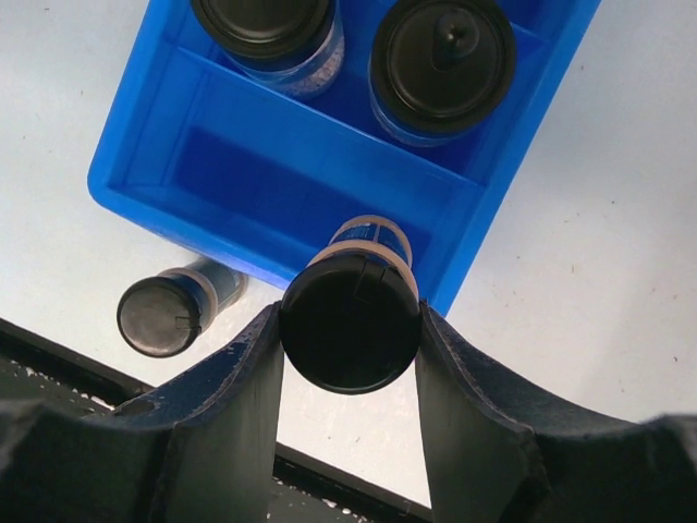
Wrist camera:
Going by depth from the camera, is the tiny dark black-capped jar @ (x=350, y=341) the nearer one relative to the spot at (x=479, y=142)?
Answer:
yep
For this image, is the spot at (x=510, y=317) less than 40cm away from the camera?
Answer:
yep
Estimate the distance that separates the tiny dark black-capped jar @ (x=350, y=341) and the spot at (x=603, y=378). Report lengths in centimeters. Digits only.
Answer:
28.2
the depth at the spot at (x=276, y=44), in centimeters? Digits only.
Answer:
20.1
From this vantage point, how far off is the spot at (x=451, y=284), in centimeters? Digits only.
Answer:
24.4
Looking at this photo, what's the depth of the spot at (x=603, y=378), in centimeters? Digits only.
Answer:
33.7
